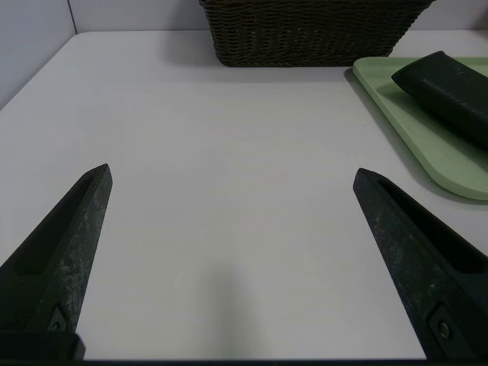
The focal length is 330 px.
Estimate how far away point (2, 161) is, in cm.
29.8
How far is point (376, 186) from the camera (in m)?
0.107
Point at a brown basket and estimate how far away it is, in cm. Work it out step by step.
Position in the image: (269, 32)
Opposite edges: (211, 33), (404, 33)
Apparent size = 404 − 211 = 193 px
Actual size ≈ 24.3 cm
Distance from the camera = focal length × actual size / apparent size = 330 × 24.3 / 193 = 41.5 cm
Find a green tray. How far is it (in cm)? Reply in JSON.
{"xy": [479, 176], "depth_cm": 27.0}
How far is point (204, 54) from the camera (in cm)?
48.7
